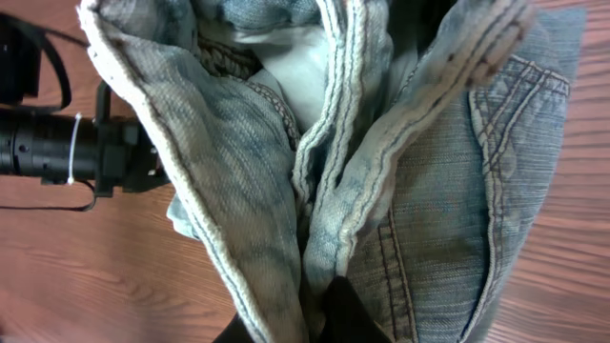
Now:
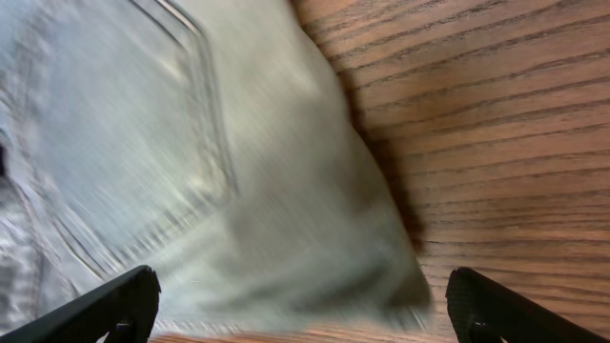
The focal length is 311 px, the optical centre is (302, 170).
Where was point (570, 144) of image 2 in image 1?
out of view
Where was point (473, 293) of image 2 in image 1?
on the gripper
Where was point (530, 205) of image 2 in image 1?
out of view
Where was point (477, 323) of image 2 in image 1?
on the gripper
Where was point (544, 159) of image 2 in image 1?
out of view
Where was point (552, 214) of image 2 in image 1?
out of view
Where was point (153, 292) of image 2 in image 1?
on the gripper
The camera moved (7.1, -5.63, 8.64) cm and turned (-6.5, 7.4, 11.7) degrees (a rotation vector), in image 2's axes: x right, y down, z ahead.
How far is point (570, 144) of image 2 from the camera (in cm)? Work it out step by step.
Same point in image 1: out of view, so can't triangulate
Depth ~ 12.5 cm
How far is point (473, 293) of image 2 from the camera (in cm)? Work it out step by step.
Same point in image 1: it moves with the camera, so can't triangulate
Depth ~ 8.2 cm
